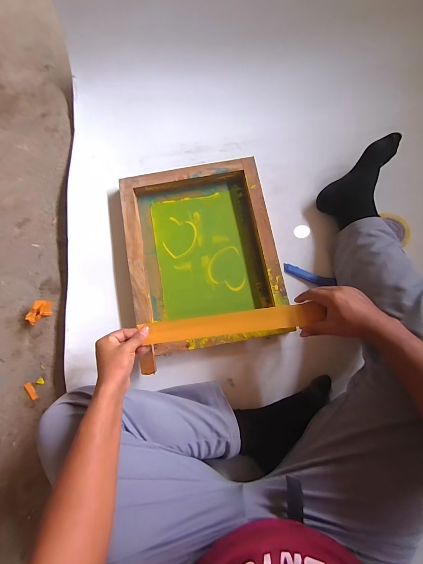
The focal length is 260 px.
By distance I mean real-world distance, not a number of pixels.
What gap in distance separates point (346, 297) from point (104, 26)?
1023 mm

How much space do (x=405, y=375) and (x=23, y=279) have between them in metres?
0.873

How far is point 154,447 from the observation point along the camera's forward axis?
496 millimetres

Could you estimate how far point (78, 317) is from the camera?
65.5 centimetres

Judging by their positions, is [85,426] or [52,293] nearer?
[85,426]

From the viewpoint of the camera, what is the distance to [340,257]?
61.9 centimetres

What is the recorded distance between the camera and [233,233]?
2.277 feet

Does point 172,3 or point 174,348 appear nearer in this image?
point 174,348

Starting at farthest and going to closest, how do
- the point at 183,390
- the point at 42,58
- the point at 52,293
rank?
the point at 42,58
the point at 52,293
the point at 183,390

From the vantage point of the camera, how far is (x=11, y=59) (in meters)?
0.850

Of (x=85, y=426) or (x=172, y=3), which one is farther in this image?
(x=172, y=3)

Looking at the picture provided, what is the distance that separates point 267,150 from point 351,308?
0.541m

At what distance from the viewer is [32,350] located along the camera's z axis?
2.169 ft

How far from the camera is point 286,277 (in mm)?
663

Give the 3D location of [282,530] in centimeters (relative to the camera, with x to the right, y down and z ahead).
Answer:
(10.1, 35.4, 36.7)

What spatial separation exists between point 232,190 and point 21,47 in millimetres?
897

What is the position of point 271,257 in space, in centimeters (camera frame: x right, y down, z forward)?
(14.9, -6.0, 64.3)

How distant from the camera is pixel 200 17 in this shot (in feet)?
2.588

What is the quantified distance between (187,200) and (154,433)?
0.574 m

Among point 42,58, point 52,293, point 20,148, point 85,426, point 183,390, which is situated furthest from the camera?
point 42,58

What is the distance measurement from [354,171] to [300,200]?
0.144 m

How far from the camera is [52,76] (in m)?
0.829

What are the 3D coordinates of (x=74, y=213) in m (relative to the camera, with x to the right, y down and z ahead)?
(-0.374, -0.186, 0.703)
